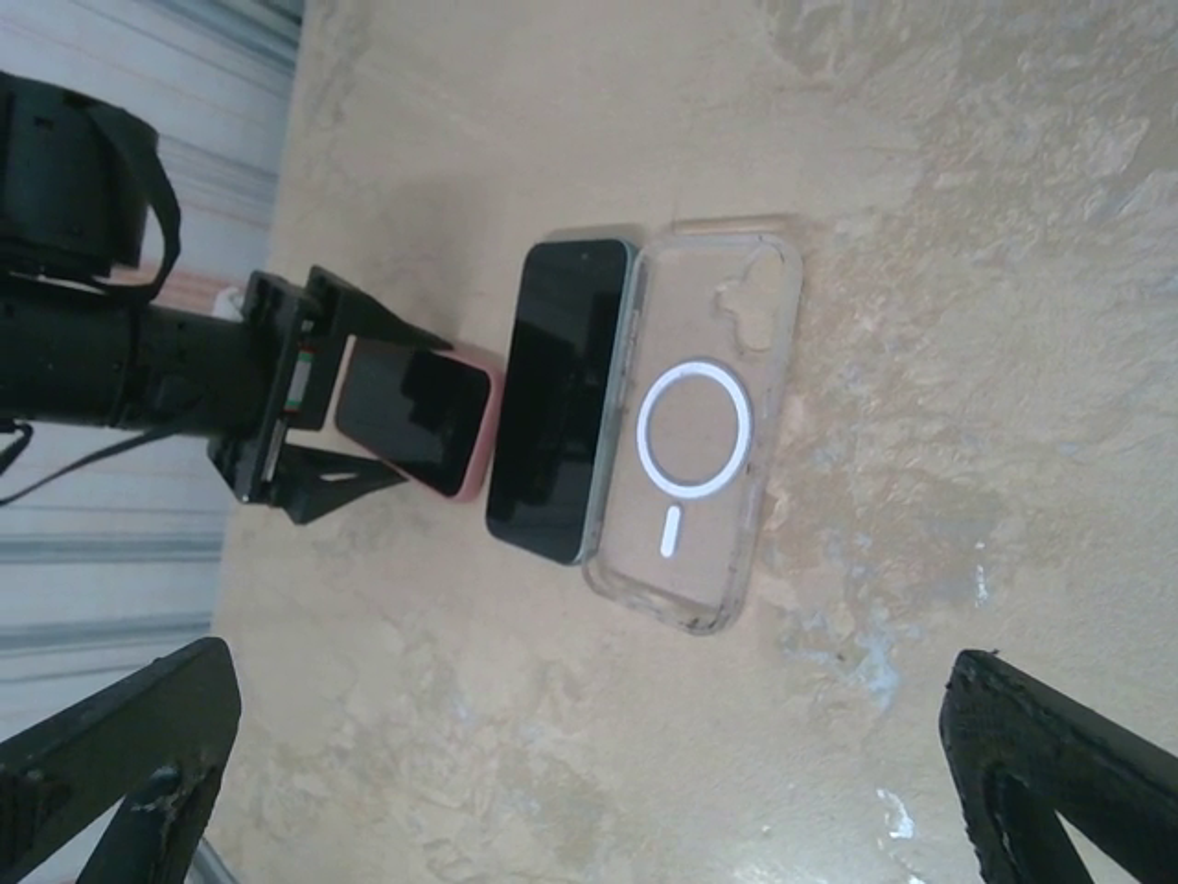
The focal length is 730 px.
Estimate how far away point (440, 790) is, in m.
0.379
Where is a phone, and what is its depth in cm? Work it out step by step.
Pixel: (554, 442)
Edges: (538, 553), (583, 241)
Size in the image = sqrt((583 - 538)^2 + (553 - 241)^2) = 315 px
True size: about 14.6 cm
Depth = focal length * true size / size in the image = 730 * 14.6 / 315 = 33.8 cm
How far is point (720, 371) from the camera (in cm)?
28.6
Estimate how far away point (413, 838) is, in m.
0.391
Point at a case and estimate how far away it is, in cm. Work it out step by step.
Pixel: (718, 290)
Edges: (660, 617), (728, 221)
Size in the image = sqrt((728 - 660)^2 + (617 - 221)^2) = 402 px
True size: about 16.3 cm
Depth = focal length * true size / size in the image = 730 * 16.3 / 402 = 29.6 cm
